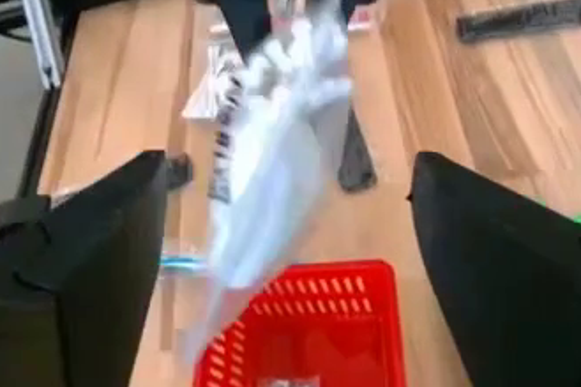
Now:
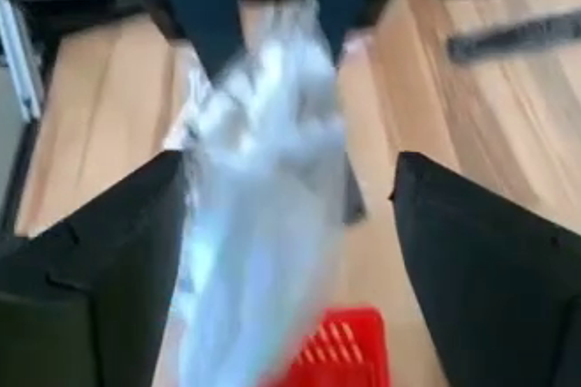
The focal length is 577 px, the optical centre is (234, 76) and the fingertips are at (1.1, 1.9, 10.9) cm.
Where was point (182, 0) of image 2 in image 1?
out of view
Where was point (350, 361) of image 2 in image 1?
[360, 312]
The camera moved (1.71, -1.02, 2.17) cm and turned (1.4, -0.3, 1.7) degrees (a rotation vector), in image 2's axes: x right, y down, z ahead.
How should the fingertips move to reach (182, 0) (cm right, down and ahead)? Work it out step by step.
Same point in image 1: out of view, so can't triangulate
Depth by eye: about 16.9 cm
Right of the camera = (x - centre x) * depth / focal length = (182 - 234) * 16.9 / 577 = -1.5 cm
Down from the camera = (y - centre y) * depth / focal length = (0 - 76) * 16.9 / 577 = -2.2 cm
From the fingertips = (right, down, depth) - fingertips = (-1.5, -2.2, 16.9) - (1.1, 1.9, 10.9) = (-2.6, -4.1, 6.0) cm
Would closing now pinch that exact spot? no
